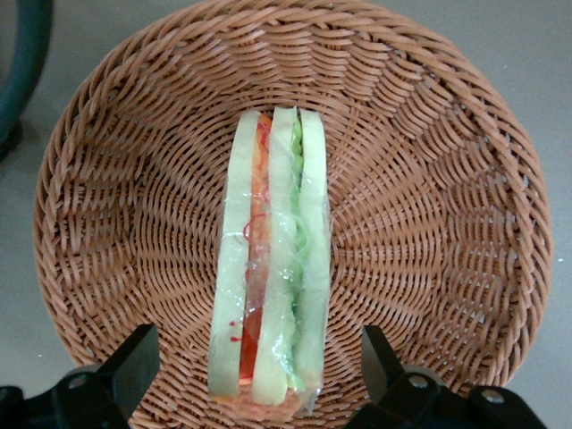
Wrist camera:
> Give me the depth of the spot at pixel x=539, y=355.
(1) 53.5 centimetres (2) 17.5 centimetres (3) 25.4 centimetres (4) 36.8 centimetres
3
> Camera distance of the spot at pixel x=264, y=189?
(1) 16.7 centimetres (2) 8.0 centimetres
1
> distance the basket at x=464, y=222 and the sandwich at x=270, y=268
(1) 24.6 centimetres (2) 7.2 centimetres (3) 13.3 centimetres (4) 45.6 centimetres
3
> I'm wondering how far the spot at pixel x=167, y=194 is from the spot at pixel x=263, y=237.
(1) 11.0 centimetres (2) 17.7 centimetres
1
